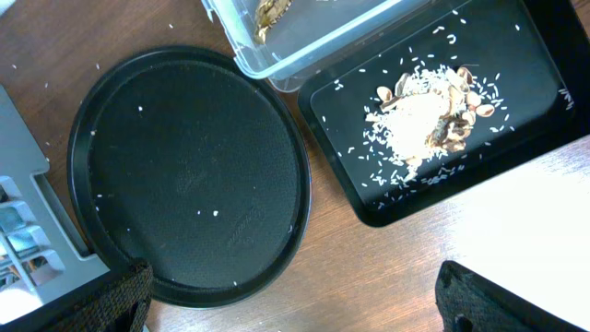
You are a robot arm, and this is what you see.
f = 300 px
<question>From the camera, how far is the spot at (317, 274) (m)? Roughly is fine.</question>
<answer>0.40 metres.</answer>
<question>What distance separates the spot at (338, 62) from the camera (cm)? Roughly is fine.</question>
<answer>36 centimetres.</answer>
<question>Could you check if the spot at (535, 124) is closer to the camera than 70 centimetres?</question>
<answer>Yes.</answer>
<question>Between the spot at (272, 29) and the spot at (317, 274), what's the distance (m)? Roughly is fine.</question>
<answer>0.32 metres.</answer>
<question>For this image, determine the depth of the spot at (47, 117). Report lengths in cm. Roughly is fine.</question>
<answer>46 centimetres.</answer>
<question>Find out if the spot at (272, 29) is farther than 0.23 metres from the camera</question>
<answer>Yes.</answer>
